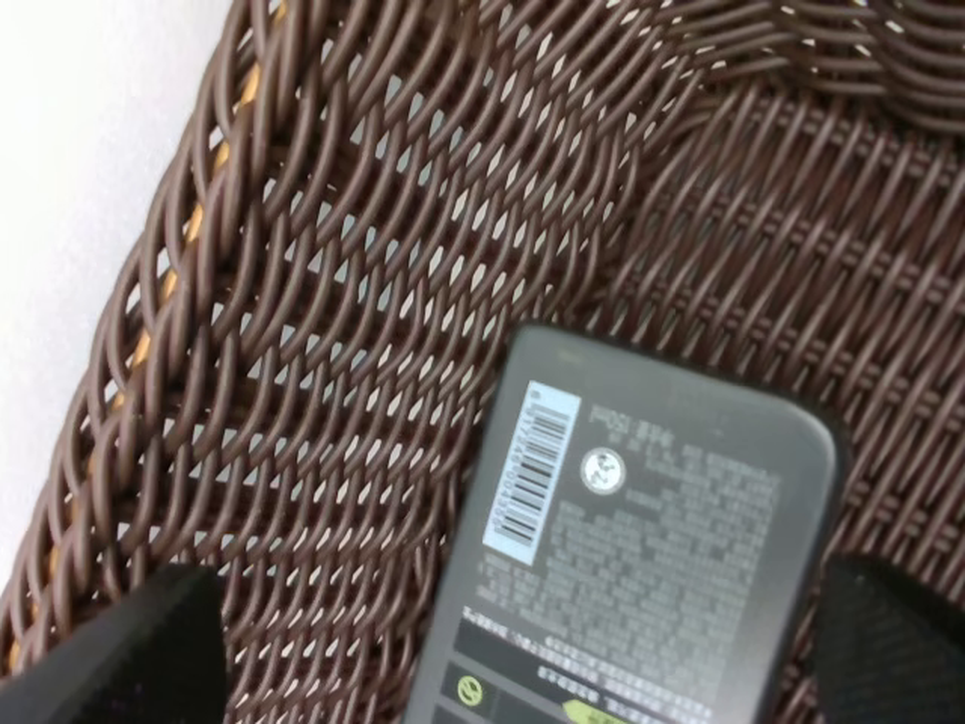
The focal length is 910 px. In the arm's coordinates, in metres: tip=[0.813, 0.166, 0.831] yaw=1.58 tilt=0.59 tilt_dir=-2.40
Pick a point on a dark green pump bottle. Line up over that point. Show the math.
Dark green pump bottle: pixel (649, 528)
Spot straight below the gripper: (610, 540)
Gap right in the picture ≈ 0.007 m
Gap up in the picture ≈ 0.002 m
Picture right, in the arm's axes = (cos(yaw), sin(yaw)) = (cos(1.58), sin(1.58)) = (-0.009, 1.000)
Picture up, in the arm's axes = (-sin(yaw), cos(yaw)) = (-1.000, -0.009)
Move = gap right × picture right + gap up × picture up = 0.007 × (-0.009, 1.000) + 0.002 × (-1.000, -0.009) = (-0.002, 0.007) m
Target = tip + move = (0.813, 0.166) + (-0.002, 0.007) = (0.811, 0.173) m
Distance to move = √((-0.002)² + 0.007²) = 0.007 m
Lined up to begin with (within 0.02 m)? 0.007 < 0.02, so yes
